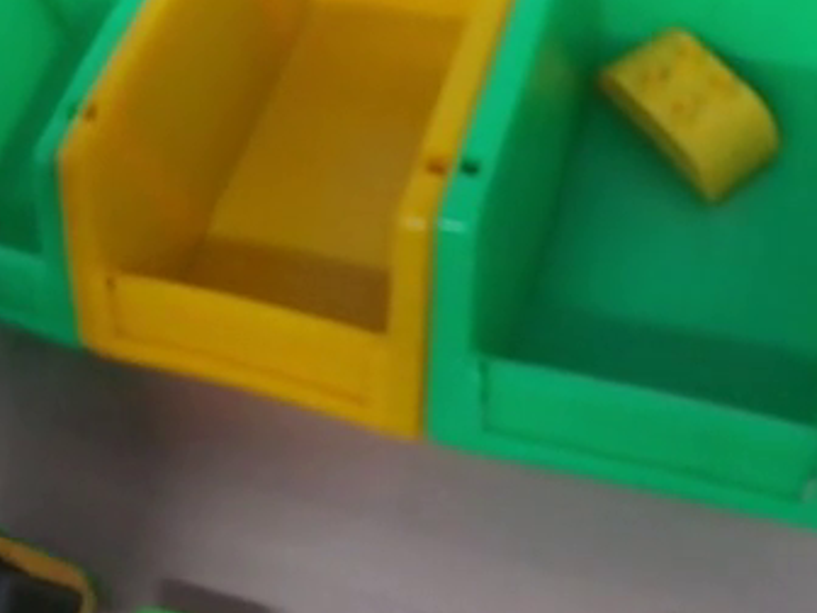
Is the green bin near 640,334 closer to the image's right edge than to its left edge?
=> Yes
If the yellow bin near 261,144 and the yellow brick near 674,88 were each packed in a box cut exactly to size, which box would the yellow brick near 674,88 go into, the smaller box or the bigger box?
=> The smaller box
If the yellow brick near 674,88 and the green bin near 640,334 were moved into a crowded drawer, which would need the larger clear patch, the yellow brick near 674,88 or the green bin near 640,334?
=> The green bin
